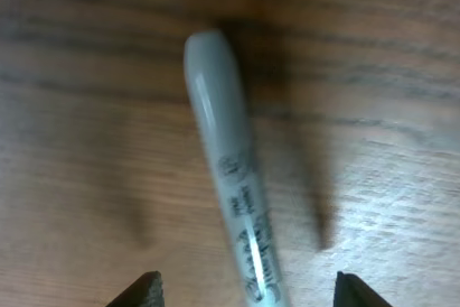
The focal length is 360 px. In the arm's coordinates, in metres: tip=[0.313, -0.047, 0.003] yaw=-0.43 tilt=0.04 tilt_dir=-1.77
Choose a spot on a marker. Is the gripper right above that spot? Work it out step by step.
Marker: at (237, 203)
Where the gripper would land: (250, 281)
Gap right in the picture ≈ -0.003 m
Gap up in the picture ≈ 0.025 m
Picture right, in the arm's axes = (cos(yaw), sin(yaw)) = (cos(-0.43), sin(-0.43)) = (0.909, -0.417)
Picture up, in the arm's axes = (-sin(yaw), cos(yaw)) = (0.417, 0.909)
Move = gap right × picture right + gap up × picture up = -0.003 × (0.909, -0.417) + 0.025 × (0.417, 0.909) = (0.008, 0.024) m
New position = tip + move = (0.313, -0.047) + (0.008, 0.024) = (0.321, -0.023) m
Distance to move = √(0.008² + 0.024²) = 0.025 m
Lined up (within 0.02 m)? 0.025 ≥ 0.02, so no
